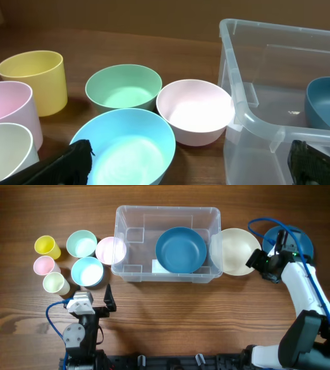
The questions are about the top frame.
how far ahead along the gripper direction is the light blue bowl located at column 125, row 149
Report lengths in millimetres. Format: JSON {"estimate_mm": 138}
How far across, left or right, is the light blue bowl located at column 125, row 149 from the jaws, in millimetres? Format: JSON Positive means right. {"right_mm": -90}
